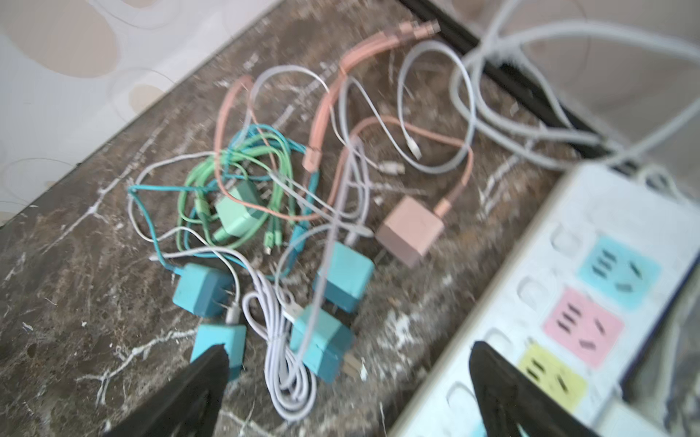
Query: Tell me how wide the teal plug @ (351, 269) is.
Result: Around 0.034 m, I'd say.
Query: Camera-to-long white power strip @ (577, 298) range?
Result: The camera is 0.167 m from the long white power strip @ (577, 298).
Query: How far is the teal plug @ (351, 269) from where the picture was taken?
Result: It's roughly 0.210 m from the lens.
